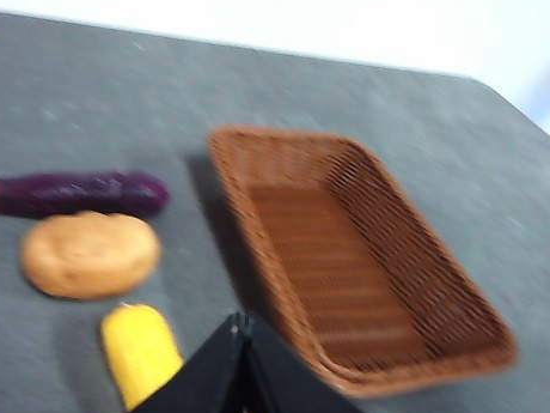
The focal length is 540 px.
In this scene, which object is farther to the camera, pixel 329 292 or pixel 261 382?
pixel 329 292

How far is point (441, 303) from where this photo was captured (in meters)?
0.48

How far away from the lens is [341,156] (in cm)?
60.4

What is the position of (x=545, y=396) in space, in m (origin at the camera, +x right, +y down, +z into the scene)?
(0.243, 0.171, 0.501)

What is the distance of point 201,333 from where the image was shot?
0.41 meters

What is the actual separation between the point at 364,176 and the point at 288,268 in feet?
0.50

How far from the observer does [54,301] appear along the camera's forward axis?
38.2 centimetres

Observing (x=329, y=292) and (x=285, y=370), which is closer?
(x=285, y=370)

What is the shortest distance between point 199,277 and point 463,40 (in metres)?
0.81

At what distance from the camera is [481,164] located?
2.740 ft

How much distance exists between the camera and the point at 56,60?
2.067ft

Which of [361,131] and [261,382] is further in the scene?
[361,131]

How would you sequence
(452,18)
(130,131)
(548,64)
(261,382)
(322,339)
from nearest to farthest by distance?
(261,382), (322,339), (130,131), (452,18), (548,64)

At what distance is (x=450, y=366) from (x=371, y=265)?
16.4 centimetres

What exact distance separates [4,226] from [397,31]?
0.77m

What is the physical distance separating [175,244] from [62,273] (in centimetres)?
12.9

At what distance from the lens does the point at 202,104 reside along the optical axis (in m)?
0.67

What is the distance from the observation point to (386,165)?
0.73 meters

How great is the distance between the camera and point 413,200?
0.68 m

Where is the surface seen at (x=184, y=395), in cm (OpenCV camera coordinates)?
(-1.5, 3.1, 8.8)

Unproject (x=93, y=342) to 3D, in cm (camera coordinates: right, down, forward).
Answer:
(-12.5, 9.5, 36.8)

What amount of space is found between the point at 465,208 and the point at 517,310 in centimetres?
16.8

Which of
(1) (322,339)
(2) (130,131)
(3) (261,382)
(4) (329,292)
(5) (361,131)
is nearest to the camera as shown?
(3) (261,382)
